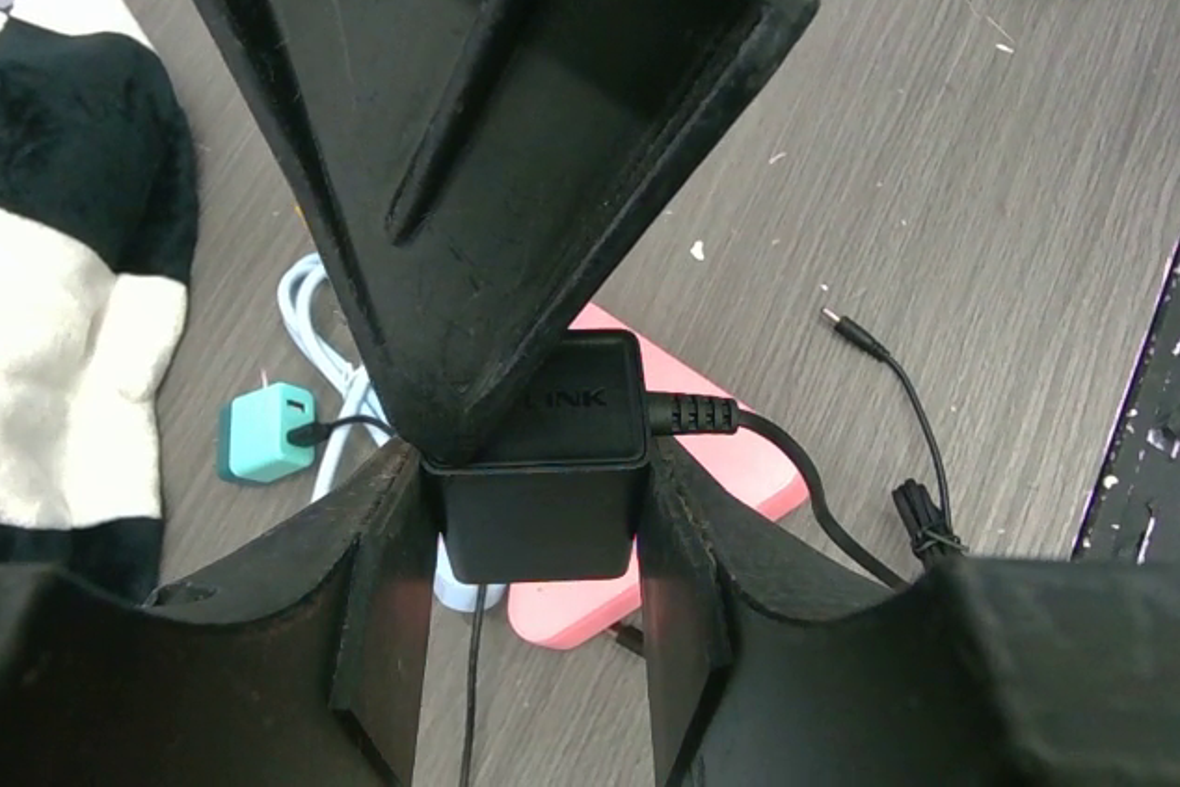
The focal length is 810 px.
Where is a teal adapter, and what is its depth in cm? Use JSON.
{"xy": [259, 456], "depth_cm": 38.1}
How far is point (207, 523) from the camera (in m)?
0.41
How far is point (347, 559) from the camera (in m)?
0.09
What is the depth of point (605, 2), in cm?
8.1
